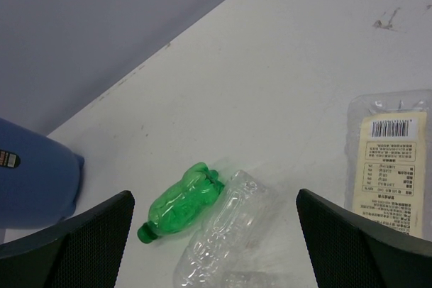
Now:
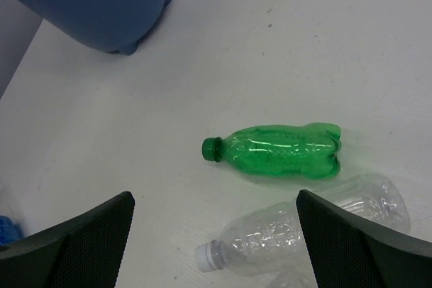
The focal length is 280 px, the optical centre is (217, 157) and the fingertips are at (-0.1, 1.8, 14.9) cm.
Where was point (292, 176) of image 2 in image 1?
[202, 212]
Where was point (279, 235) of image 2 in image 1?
[214, 261]
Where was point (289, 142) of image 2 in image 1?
[176, 194]
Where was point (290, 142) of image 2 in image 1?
[177, 193]
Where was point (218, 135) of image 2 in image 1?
[143, 222]
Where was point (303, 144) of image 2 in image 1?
[185, 187]
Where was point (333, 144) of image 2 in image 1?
[201, 174]
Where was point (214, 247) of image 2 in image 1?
out of view
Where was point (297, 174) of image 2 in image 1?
[203, 209]
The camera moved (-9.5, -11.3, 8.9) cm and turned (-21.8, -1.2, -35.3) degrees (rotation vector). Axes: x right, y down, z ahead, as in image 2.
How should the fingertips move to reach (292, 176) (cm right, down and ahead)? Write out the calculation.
In image 1: (202, 212)
Lens distortion: small
Without the rotation = (202, 212) rotated by (21.8, 1.2, 35.3) degrees = (211, 94)
Shift in y = 94 - 176 = -82 px
Pixels from centre = 94 - 157 = -63 px
Depth = (focal length * move down - pixels from centre * move ahead) / shift = (280 * (-11.3) - (-63) * 8.9) / (-82) = (-3164 - (-560.7)) / (-82) = -2603.3 / (-82) = 31.7 cm
Right of the camera = (x - centre x) * depth / focal length = (292 - 217) * 31.7 / 280 = 8.5 cm
Down from the camera = (y - centre y) * depth / focal length = (176 - 157) * 31.7 / 280 = 2.2 cm
From the fingertips = (right, down, depth) - fingertips = (8.5, 2.2, 31.7) - (-0.1, 1.8, 14.9) = (8.6, 0.4, 16.8) cm
Between the fingers? no
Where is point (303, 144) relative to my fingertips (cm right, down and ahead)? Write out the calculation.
In image 1: (185, 187)
Lens distortion: small
Without the rotation = (185, 187) rotated by (21.8, 1.2, 35.3) degrees = (211, 62)
Shift in x = 211 - 303 = -92 px
Pixels from centre = 211 - 217 = -6 px
Depth = (focal length * move right - pixels from centre * move ahead) / shift = (280 * (-9.5) - (-6) * 8.9) / (-92) = (-2660 - (-53.4)) / (-92) = -2606.6 / (-92) = 28.3 cm
Right of the camera = (x - centre x) * depth / focal length = (303 - 217) * 28.3 / 280 = 8.7 cm
Down from the camera = (y - centre y) * depth / focal length = (144 - 157) * 28.3 / 280 = -1.3 cm
From the fingertips = (right, down, depth) - fingertips = (8.7, -1.3, 28.3) - (-0.1, 1.8, 14.9) = (8.8, -3.1, 13.4) cm
Between the fingers? no
